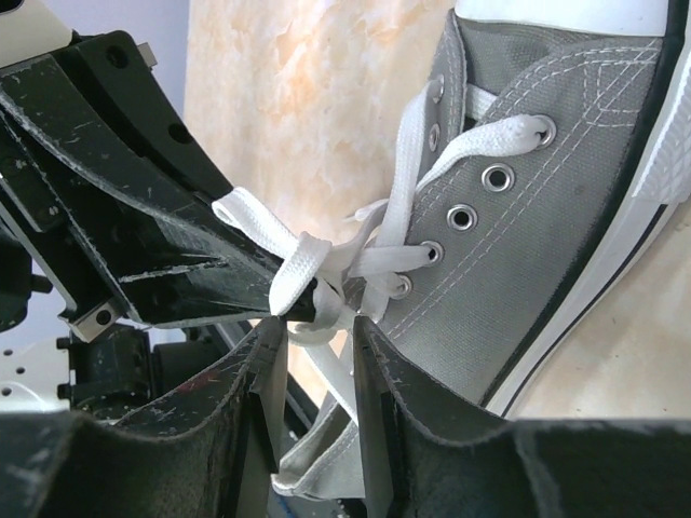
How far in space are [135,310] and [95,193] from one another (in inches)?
1.80

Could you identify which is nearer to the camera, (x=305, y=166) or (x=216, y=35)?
(x=305, y=166)

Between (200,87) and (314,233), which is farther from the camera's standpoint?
(200,87)

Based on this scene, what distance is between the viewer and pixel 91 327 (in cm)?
17.7

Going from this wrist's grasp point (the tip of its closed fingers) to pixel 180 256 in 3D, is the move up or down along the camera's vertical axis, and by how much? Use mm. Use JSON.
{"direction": "up", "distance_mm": 22}

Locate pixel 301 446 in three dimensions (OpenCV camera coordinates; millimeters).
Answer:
(-19, 82, 202)

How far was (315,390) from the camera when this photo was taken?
333 millimetres

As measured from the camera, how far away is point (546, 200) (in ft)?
0.441

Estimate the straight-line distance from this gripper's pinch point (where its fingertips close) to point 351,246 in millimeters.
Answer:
29

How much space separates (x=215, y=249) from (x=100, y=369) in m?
0.334

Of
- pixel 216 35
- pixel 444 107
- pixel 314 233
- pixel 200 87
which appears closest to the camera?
pixel 444 107

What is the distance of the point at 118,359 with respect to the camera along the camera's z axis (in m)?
0.424

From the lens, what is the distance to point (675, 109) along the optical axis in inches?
4.65

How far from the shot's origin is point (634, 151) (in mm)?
124

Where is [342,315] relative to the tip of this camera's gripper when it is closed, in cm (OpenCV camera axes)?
(0.8, -0.2, 1.0)

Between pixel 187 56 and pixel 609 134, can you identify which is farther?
pixel 187 56

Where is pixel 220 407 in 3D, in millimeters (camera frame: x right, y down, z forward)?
(-20, 24, 75)

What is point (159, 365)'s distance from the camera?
0.457 metres

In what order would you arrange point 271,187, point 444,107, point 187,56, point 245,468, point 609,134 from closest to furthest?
point 245,468 < point 609,134 < point 444,107 < point 271,187 < point 187,56

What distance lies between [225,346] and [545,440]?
1.549ft

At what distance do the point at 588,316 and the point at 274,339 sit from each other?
0.112 m

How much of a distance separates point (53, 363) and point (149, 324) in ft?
0.966

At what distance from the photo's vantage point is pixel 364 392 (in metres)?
0.102

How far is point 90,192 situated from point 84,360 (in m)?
0.320

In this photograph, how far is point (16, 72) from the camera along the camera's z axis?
0.140m

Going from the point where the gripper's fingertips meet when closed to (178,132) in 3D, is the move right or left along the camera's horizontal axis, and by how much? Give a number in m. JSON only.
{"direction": "left", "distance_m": 0.051}

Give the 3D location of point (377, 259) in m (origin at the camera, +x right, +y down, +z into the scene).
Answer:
(0.010, 0.000, 0.155)
